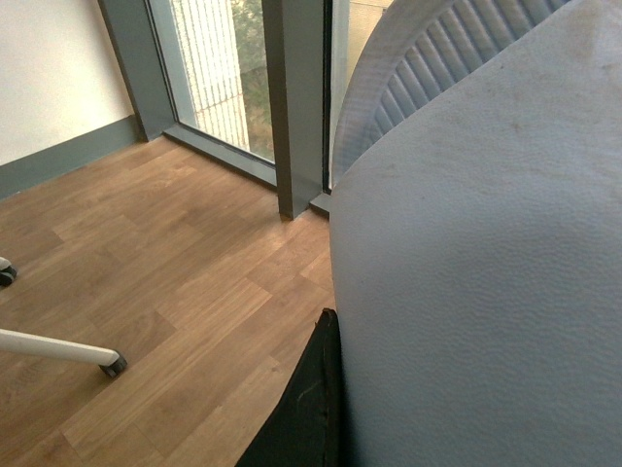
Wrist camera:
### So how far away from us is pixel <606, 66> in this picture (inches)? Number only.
2.4

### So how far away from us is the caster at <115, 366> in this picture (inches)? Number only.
31.8

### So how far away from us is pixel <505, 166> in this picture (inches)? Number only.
2.6

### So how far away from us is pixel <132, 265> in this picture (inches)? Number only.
41.6

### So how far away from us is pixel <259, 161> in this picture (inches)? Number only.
55.9

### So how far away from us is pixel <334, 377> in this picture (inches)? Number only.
2.9

